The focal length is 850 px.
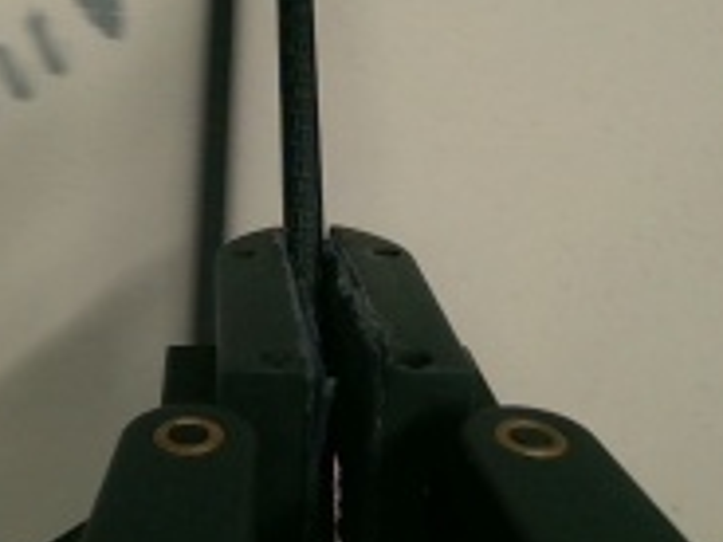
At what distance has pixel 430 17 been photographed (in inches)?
6.59

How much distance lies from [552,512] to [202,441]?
27 millimetres

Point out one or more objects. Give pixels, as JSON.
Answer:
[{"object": "stick", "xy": [296, 13]}]

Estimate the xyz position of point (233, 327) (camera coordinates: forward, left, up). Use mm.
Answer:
(82, 13, -6)

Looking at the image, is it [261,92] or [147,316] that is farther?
[261,92]

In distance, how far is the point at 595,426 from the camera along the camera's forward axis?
14.4cm

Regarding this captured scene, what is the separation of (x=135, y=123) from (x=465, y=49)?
66mm

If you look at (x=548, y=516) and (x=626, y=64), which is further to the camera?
(x=626, y=64)

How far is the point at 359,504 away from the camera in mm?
79

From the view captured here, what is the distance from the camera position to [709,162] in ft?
0.56

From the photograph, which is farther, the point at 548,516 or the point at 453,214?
the point at 453,214

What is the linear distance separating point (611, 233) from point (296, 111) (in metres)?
0.07

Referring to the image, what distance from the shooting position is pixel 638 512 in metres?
0.07

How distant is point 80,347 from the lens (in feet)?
0.41

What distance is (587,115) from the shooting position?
0.17 metres

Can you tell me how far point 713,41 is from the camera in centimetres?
18.6

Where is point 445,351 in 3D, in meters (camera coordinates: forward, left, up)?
(0.080, -0.007, -0.007)

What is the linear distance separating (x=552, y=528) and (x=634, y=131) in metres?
0.12
